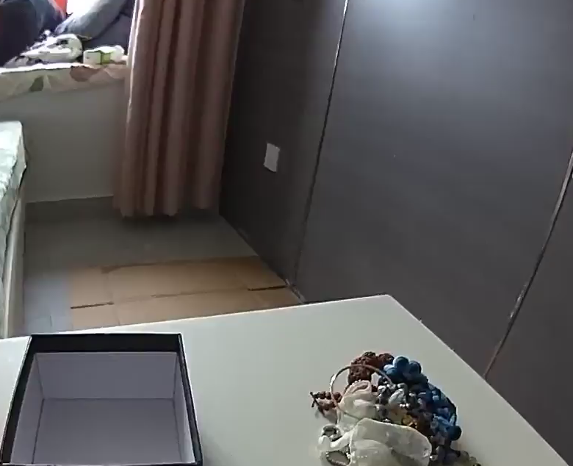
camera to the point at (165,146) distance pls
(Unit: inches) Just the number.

66

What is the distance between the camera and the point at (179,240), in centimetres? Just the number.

168

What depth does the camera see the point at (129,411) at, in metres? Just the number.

0.28

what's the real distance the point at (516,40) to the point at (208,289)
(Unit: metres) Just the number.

1.09

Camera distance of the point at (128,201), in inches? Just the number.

65

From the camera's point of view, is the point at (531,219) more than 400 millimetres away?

Yes

